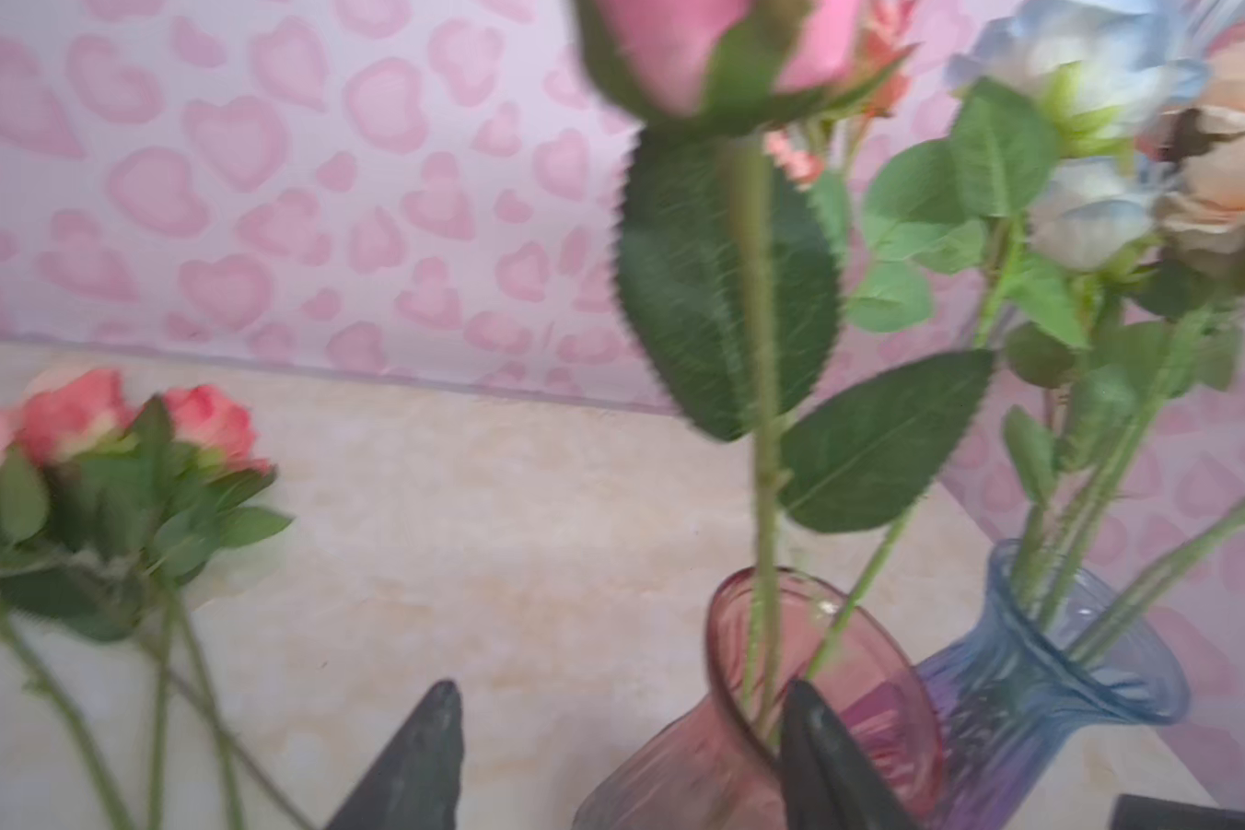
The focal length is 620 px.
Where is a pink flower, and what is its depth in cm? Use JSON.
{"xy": [78, 414], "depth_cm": 42.0}
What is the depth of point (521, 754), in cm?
39.1
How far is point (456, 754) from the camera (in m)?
0.090
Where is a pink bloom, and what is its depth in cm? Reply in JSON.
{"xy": [213, 421], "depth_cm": 45.0}
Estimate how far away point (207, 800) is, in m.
0.321
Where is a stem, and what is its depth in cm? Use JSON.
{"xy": [41, 682], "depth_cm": 32.8}
